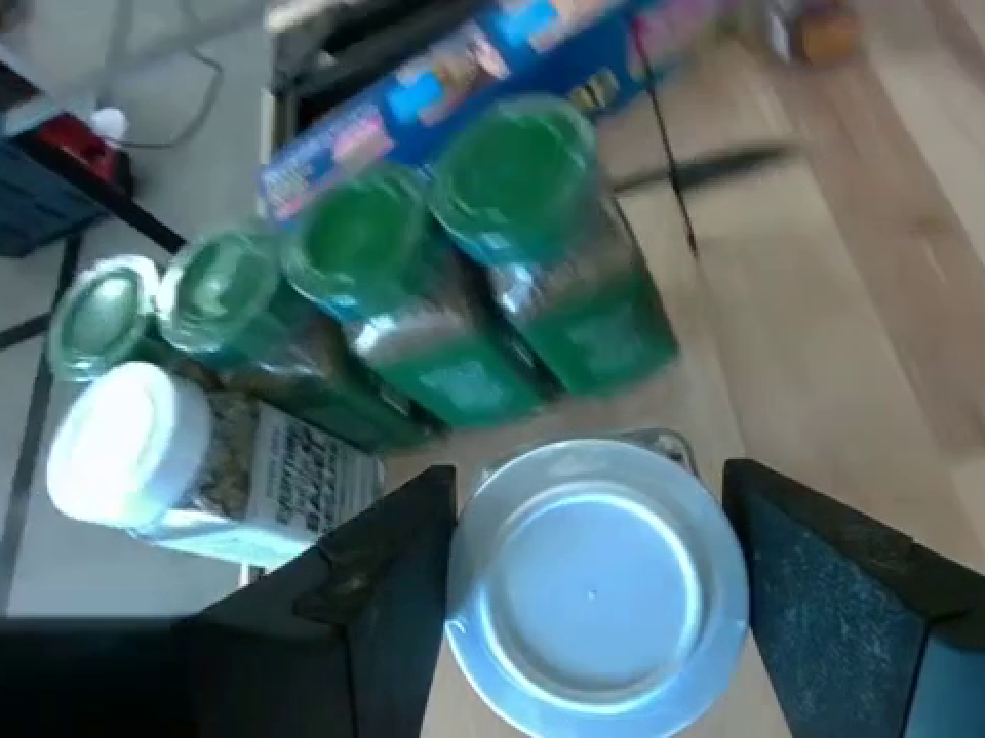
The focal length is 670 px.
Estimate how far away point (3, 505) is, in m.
1.706
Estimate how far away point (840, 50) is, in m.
0.323
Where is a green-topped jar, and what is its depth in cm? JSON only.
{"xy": [237, 318], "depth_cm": 17.6}
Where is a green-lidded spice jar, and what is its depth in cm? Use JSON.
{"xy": [524, 206], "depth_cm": 16.0}
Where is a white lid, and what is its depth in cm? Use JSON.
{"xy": [128, 452], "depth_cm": 17.0}
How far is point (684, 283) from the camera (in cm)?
25.6
